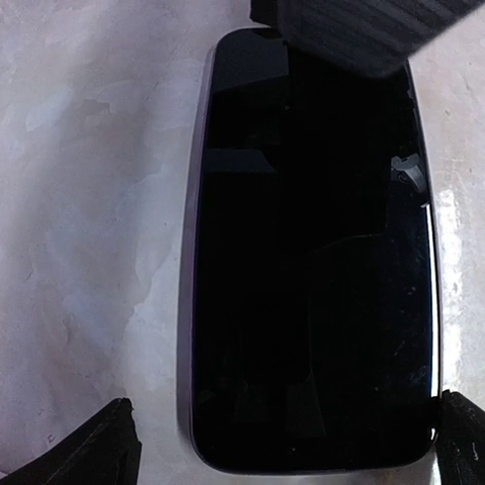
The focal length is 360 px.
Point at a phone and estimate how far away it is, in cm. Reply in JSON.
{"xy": [316, 312], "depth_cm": 9.7}
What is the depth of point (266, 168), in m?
0.104
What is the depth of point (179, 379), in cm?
10.0
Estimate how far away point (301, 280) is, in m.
0.099
